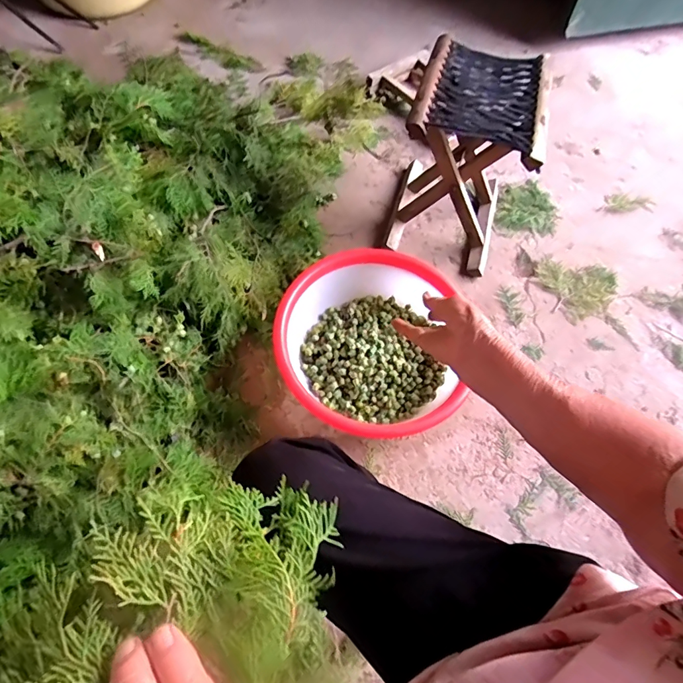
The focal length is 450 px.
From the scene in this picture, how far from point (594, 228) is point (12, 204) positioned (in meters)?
1.19

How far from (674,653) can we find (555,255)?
0.98 m

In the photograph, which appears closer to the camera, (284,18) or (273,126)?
(273,126)

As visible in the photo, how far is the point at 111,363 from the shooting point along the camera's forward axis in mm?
693

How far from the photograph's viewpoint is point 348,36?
146.3cm

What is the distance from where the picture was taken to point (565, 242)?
1083mm

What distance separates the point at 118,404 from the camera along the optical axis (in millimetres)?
710

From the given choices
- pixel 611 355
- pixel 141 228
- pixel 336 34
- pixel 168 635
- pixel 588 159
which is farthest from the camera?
pixel 336 34

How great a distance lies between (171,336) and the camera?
81.3 centimetres

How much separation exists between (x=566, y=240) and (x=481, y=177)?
0.26 metres

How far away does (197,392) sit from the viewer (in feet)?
2.69

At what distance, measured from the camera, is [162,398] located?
0.77 meters

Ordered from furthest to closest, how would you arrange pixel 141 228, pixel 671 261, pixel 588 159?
pixel 588 159
pixel 671 261
pixel 141 228

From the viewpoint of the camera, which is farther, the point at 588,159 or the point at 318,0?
the point at 318,0

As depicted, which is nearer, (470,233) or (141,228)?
(141,228)

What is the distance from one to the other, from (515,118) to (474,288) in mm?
358

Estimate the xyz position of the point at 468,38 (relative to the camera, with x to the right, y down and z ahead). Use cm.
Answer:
(44.2, -105.2, 155.2)

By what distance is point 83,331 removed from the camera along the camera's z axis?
2.371 ft

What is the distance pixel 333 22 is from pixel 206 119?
81.7cm

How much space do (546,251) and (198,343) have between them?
83.7 centimetres

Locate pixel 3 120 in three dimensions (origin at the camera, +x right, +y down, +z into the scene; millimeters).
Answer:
(-485, -318, 643)

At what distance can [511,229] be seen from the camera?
1.11 meters

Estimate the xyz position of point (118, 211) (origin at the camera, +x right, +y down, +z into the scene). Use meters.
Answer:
(-0.391, -0.228, 0.785)
